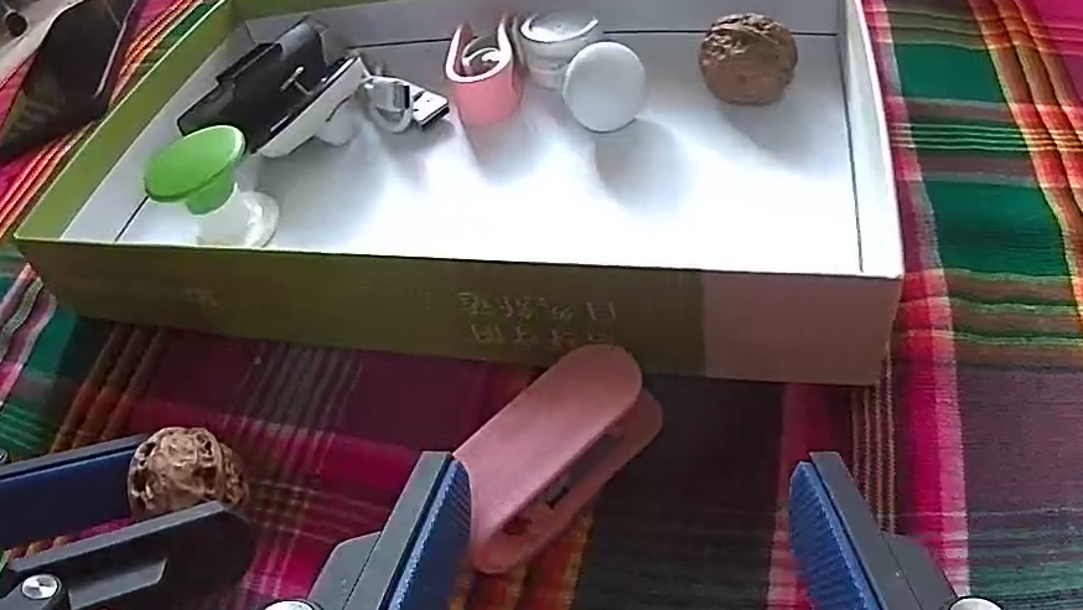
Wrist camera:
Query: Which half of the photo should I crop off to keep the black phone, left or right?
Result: right
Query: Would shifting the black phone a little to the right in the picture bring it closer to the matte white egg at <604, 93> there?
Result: yes
